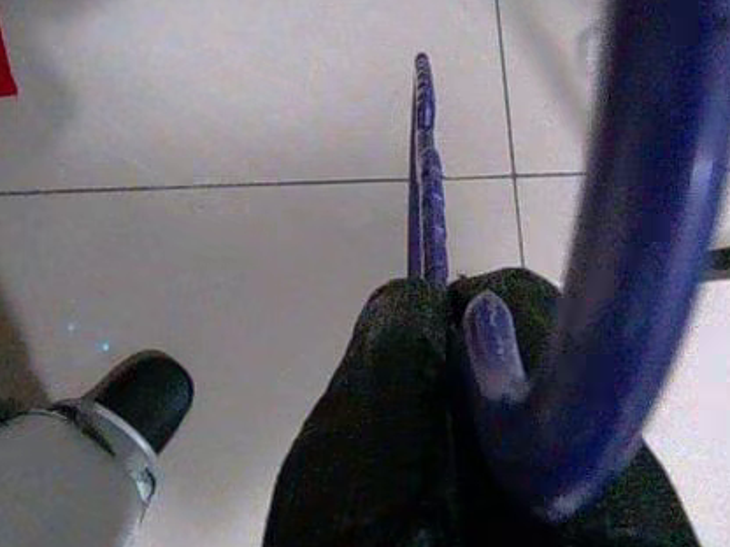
**Question:** Checking: how far is the point at column 495, row 484 from the point at column 636, row 319? Use cm.
**Answer:** 1.9 centimetres

**Question:** In this picture, how far from the camera is the point at column 495, row 484? Use cm.
**Answer:** 6.2 centimetres

**Question:** How far is it from the point at column 451, row 288 over to the point at column 32, row 213? Use cm.
**Answer:** 57.0 centimetres

**Question:** Checking: how far is the point at column 451, row 288 from my camera right now? Use cm.
**Answer:** 9.1 centimetres

**Question:** How far does the point at column 374, row 48 lie from the point of view of this shot? Use cm.
**Answer:** 65.9 centimetres

**Question:** In the actual world, the point at column 423, row 446 is how far from the point at column 374, row 48? Use cm.
**Answer:** 64.1 centimetres

**Question:** Estimate how far from the lens the point at column 423, row 446 is. Use cm.
**Answer:** 6.1 centimetres

**Question:** What distance separates the point at column 158, row 311 from the camera? Use cm.
**Answer:** 60.6 centimetres

